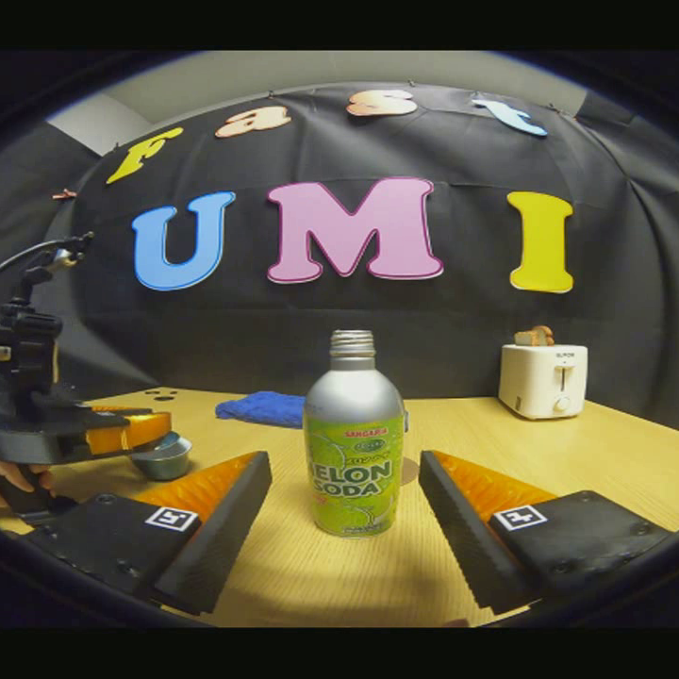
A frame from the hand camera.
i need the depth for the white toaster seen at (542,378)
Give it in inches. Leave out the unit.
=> 19.0
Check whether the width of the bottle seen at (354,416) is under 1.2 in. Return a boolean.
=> false
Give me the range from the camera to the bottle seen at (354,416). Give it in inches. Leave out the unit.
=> 7.0
